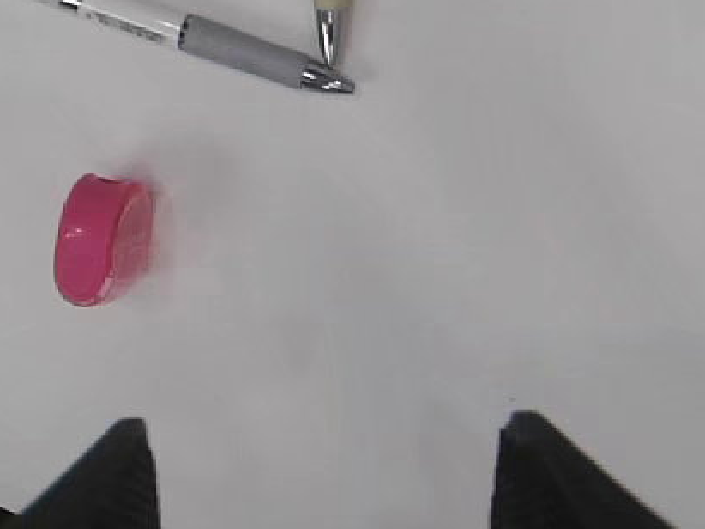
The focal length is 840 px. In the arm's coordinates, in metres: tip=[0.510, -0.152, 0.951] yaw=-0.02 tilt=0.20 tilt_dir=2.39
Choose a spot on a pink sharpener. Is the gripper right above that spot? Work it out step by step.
Pink sharpener: at (105, 239)
Where the gripper would land: (385, 197)
Error right in the picture ≈ -0.083 m
Error up in the picture ≈ -0.009 m
Picture right, in the arm's axes = (cos(yaw), sin(yaw)) = (cos(-0.02), sin(-0.02)) = (1.000, -0.020)
Picture up, in the arm's axes = (-sin(yaw), cos(yaw)) = (0.020, 1.000)
Move = error right × picture right + error up × picture up = -0.083 × (1.000, -0.020) + (-0.009) × (0.020, 1.000) = (-0.083, -0.007) m
Target = tip + move = (0.510, -0.152) + (-0.083, -0.007) = (0.427, -0.159) m
Distance to move = √((-0.083)² + (-0.007)²) = 0.083 m
Lined up (within 0.02 m)? 0.083 ≥ 0.02, so no
